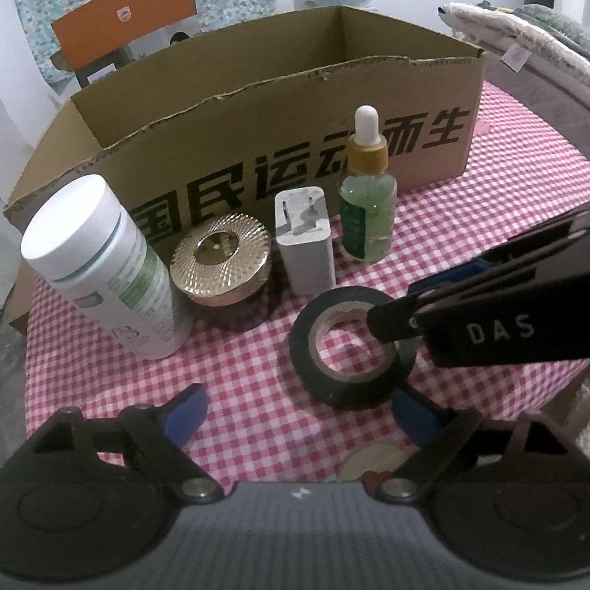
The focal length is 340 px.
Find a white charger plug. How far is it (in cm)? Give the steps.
Position in the image: (304, 240)
Edges: (279, 247), (331, 239)
Size in pixels = √((331 − 279)² + (247 − 239)²) = 53 px
Actual size ≈ 2.6 cm
Distance = focal length × actual size / size in pixels = 340 × 2.6 / 53 = 16.7 cm
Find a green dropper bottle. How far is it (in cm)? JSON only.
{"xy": [367, 199], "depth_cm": 16.7}
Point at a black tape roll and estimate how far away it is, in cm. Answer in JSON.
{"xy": [351, 350], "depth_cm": 18.3}
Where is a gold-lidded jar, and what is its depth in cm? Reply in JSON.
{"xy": [224, 265], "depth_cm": 17.1}
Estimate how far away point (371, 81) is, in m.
0.148
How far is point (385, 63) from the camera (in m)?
0.140
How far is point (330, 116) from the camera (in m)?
0.160
